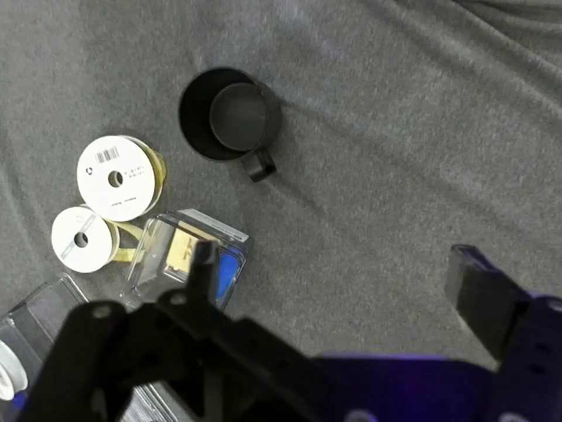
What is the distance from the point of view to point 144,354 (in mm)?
110

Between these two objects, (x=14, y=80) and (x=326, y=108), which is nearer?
(x=326, y=108)

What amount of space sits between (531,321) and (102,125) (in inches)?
19.89

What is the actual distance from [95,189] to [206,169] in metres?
0.13

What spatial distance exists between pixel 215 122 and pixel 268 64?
0.09 metres

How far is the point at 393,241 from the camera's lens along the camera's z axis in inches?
19.01

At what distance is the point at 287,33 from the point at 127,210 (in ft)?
0.88

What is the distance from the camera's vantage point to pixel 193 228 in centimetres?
44.0

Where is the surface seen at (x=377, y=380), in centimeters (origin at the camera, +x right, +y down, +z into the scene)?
(2.0, 3.5, 9.0)

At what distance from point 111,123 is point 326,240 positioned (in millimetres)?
291

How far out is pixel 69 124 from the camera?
0.52 meters

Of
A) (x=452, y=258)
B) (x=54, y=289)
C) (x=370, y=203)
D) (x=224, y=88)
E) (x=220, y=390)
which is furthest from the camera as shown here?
(x=54, y=289)

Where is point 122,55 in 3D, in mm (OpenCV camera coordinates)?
(-184, -180, 490)

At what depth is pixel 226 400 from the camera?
9.9cm

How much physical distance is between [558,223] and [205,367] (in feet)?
1.52

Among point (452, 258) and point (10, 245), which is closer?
point (452, 258)

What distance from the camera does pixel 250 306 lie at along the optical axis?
52.5 centimetres

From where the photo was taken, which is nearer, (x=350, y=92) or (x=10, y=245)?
(x=350, y=92)

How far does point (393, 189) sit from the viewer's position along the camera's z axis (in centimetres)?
47.2

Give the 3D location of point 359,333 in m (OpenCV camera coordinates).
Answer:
(0.092, 0.143, 0.509)

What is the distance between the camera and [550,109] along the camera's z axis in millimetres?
423

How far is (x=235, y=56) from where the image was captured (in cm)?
47.0

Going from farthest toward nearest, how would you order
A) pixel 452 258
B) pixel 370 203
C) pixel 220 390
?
pixel 370 203 → pixel 452 258 → pixel 220 390
